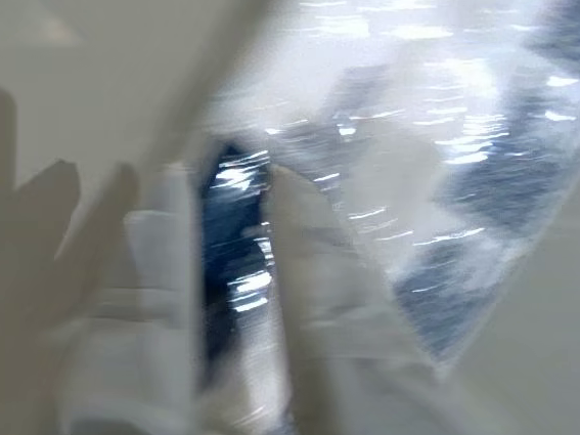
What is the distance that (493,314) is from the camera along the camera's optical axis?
249mm

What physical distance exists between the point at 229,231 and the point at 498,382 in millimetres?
121

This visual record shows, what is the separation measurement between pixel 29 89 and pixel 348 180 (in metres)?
0.109

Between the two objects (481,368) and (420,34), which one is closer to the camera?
(420,34)

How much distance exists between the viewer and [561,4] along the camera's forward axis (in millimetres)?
208

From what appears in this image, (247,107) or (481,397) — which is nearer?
(247,107)

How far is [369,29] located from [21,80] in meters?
0.112

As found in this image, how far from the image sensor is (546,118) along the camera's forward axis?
0.684ft

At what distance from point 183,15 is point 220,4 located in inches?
0.51

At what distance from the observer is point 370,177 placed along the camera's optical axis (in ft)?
0.651

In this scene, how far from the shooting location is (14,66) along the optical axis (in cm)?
21.0

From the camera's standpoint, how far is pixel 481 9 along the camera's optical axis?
7.97 inches

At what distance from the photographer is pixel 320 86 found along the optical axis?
0.639 feet

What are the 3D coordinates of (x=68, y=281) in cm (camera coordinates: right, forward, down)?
(-7.6, 22.0, 2.2)

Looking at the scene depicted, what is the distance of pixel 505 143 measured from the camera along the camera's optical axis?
8.08 inches

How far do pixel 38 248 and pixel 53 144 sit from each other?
36mm

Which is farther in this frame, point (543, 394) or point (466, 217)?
point (543, 394)

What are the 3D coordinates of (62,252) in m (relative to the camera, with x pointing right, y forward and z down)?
(-0.078, 0.219, 0.012)

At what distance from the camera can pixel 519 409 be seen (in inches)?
10.01

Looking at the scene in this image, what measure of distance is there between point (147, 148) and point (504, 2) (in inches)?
4.58

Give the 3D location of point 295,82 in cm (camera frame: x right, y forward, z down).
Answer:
(0.1, 19.4, -3.9)
